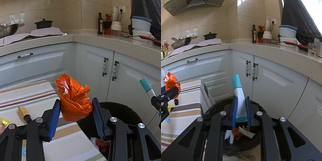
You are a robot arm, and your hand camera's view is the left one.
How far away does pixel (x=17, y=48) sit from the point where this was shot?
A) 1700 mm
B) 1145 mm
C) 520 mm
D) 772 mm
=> C
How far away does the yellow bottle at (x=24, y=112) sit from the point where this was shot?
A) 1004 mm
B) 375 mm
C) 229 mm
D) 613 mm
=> C
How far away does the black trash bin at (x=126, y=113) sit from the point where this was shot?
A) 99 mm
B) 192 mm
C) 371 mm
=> C
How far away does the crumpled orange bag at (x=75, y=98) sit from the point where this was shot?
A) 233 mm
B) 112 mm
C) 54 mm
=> B
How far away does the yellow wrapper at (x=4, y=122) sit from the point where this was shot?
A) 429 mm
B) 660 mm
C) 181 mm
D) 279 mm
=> C
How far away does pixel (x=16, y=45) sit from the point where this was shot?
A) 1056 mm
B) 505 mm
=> B
